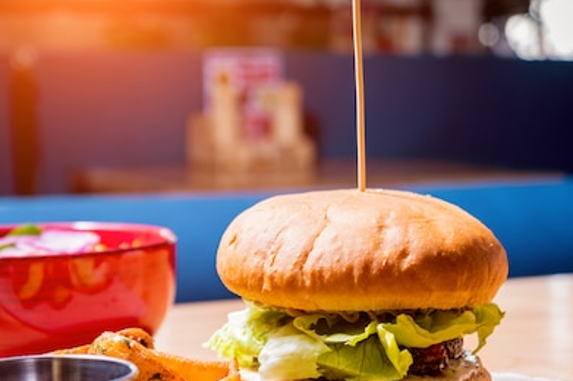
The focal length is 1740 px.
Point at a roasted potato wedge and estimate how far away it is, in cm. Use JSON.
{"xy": [145, 364], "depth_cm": 66.9}
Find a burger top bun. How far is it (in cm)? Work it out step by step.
Location: (361, 254)
Edges: (220, 248), (504, 257)
Span in pixels = sqrt((504 - 220)^2 + (257 - 248)^2) = 284 px
True span ≈ 11.4 cm
Depth = focal length * true span / span in pixels = 1740 * 11.4 / 284 = 69.8 cm
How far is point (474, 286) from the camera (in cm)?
69.6
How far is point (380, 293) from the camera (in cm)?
68.5
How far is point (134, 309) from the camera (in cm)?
79.8
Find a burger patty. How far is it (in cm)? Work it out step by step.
Location: (434, 356)
Edges: (409, 370), (462, 345)
Span in pixels = sqrt((462 - 409)^2 + (370 - 345)^2) = 59 px
True span ≈ 2.3 cm
Depth = focal length * true span / span in pixels = 1740 * 2.3 / 59 = 67.8 cm
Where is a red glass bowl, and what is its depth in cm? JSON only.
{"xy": [31, 289], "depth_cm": 77.3}
